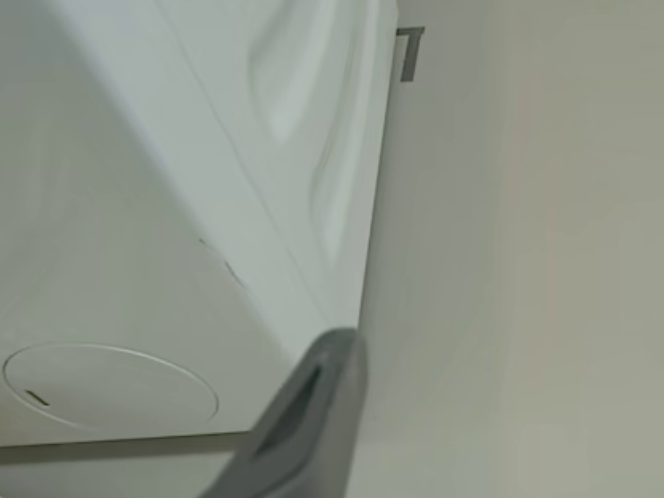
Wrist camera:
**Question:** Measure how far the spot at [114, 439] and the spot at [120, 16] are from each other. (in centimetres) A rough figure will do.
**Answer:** Just about 34 cm.

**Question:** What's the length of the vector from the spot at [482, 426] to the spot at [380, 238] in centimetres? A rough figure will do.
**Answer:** Around 20 cm.

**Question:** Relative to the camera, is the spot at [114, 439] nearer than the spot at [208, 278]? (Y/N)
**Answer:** N

